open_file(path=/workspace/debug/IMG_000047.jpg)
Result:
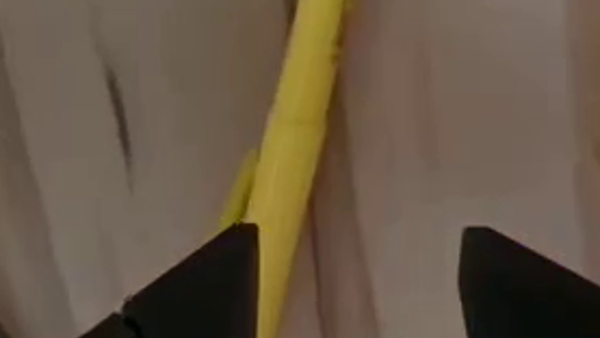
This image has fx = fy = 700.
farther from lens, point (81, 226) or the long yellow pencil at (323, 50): point (81, 226)
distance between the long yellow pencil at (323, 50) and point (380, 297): 0.06 m
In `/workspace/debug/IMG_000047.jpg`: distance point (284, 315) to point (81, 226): 0.05 m
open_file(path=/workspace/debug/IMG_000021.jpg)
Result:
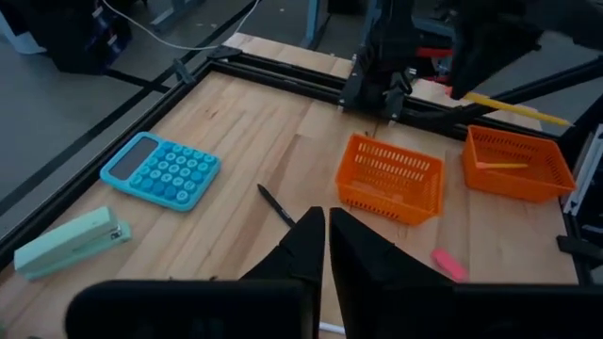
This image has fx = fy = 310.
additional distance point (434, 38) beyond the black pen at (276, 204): 1.65 m
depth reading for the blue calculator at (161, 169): 0.47 m
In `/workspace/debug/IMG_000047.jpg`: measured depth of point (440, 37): 0.13 m
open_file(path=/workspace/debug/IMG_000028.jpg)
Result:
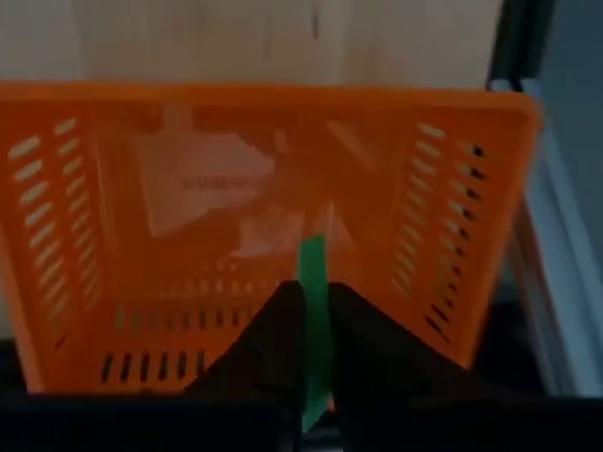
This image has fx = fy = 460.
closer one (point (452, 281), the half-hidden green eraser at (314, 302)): the half-hidden green eraser at (314, 302)
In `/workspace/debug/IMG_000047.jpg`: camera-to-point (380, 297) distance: 0.15 m
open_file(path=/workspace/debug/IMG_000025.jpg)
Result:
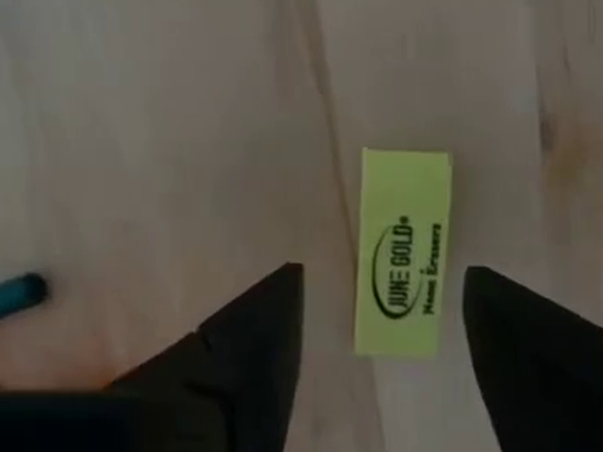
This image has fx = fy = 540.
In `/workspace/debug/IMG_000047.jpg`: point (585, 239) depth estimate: 0.14 m
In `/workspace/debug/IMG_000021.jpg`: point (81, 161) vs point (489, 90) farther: point (489, 90)
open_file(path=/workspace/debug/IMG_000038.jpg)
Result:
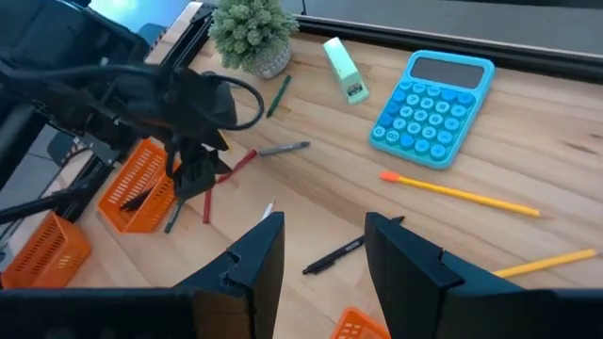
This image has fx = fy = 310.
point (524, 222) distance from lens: 0.32 m
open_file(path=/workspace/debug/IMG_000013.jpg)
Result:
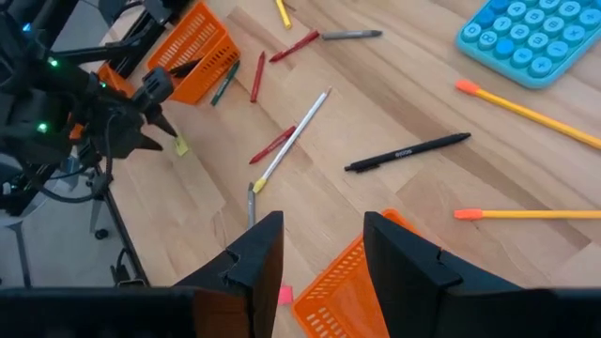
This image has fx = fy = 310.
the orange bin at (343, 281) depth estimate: 0.35 m
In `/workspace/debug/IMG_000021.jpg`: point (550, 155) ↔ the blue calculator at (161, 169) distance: 0.65 m
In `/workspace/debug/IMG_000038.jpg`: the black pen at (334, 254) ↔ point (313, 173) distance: 0.12 m
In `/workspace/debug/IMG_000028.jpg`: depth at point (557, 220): 0.16 m
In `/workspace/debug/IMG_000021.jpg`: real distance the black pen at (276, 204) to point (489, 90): 2.40 m
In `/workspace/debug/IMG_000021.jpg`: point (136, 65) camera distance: 2.16 m
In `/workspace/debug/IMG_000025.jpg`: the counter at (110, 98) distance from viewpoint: 0.13 m
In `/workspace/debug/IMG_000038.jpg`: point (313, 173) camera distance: 0.45 m
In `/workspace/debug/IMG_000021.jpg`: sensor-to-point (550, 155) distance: 0.53 m
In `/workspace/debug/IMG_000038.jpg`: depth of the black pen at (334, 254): 0.38 m
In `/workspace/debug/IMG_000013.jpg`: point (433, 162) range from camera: 0.34 m
